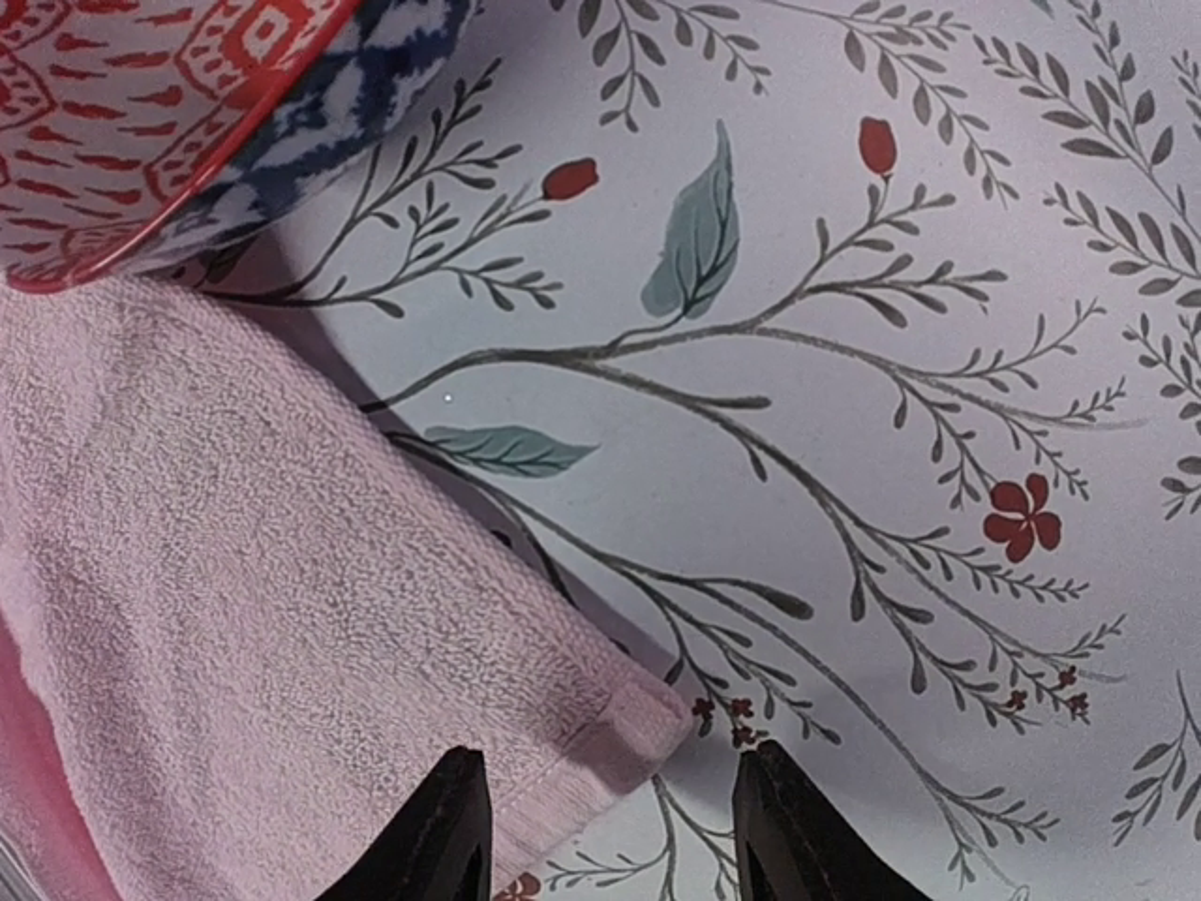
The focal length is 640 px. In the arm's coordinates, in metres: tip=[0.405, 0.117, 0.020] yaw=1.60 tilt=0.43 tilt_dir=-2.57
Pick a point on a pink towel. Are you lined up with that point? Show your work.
Pink towel: pixel (259, 624)
Where the gripper would land: (626, 738)
Gap right in the picture ≈ -0.079 m
Gap up in the picture ≈ 0.014 m
Picture right, in the arm's axes = (cos(yaw), sin(yaw)) = (cos(1.60), sin(1.60)) = (-0.029, 1.000)
Picture up, in the arm's axes = (-sin(yaw), cos(yaw)) = (-1.000, -0.029)
Move = gap right × picture right + gap up × picture up = -0.079 × (-0.029, 1.000) + 0.014 × (-1.000, -0.029) = (-0.012, -0.079) m
New position = tip + move = (0.405, 0.117) + (-0.012, -0.079) = (0.393, 0.038) m
Length of the move = √((-0.012)² + (-0.079)²) = 0.080 m
Lined up (within 0.02 m)? 0.080 ≥ 0.02, so no
